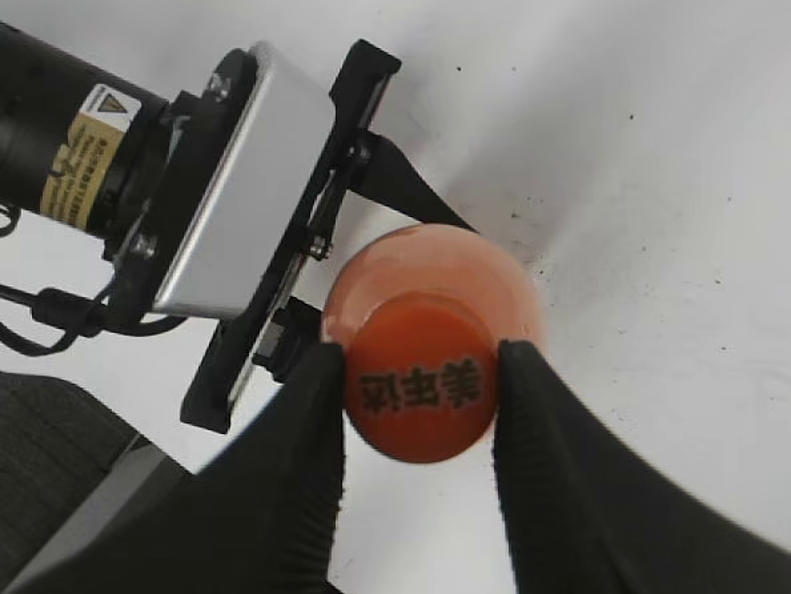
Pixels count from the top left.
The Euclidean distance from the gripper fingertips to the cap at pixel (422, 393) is 0.005 m.
